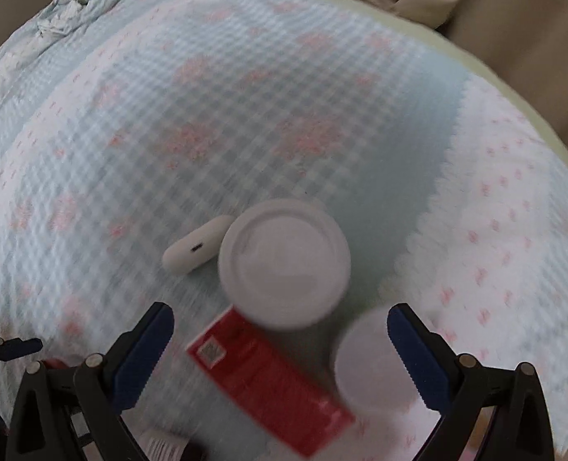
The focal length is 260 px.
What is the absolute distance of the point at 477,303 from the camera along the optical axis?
15.5cm

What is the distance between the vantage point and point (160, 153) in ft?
0.64

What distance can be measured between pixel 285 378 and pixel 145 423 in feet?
0.43

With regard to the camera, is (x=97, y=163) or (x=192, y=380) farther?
(x=97, y=163)

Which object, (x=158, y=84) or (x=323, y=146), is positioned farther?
(x=158, y=84)

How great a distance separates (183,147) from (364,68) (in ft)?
0.68

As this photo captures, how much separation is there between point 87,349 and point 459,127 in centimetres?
41.0

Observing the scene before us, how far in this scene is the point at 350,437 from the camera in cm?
13.1

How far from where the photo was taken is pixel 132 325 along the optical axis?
154mm

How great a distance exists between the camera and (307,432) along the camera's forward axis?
0.10 metres

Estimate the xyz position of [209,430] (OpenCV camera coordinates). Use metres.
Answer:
(-0.052, 0.143, 0.133)

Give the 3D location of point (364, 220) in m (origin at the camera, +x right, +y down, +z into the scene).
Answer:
(0.058, -0.007, 0.177)

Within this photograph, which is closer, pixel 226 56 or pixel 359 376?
pixel 359 376

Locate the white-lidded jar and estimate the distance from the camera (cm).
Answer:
[284,270], 12.3 cm

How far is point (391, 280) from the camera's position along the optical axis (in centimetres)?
16.5

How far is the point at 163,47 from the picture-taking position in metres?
0.25

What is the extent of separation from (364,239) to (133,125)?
239 millimetres

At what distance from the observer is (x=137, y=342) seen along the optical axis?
71 mm
